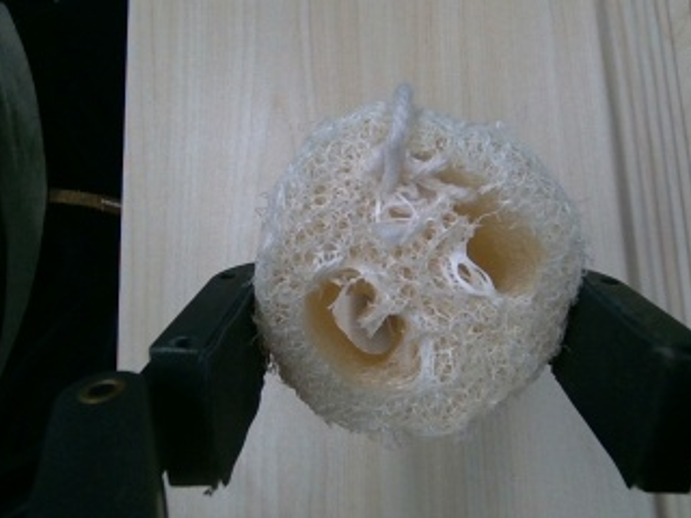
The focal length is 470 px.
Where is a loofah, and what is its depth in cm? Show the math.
Position in the image: (419, 257)
Edge pixels: (317, 411), (505, 139)
Apparent size = sqrt((505 - 317)^2 + (411 - 139)^2) = 331 px
Actual size: about 5.0 cm
Depth = focal length * actual size / apparent size = 470 * 5.0 / 331 = 7.1 cm
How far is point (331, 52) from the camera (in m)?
0.21
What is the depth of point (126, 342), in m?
0.20
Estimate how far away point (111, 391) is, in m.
0.06
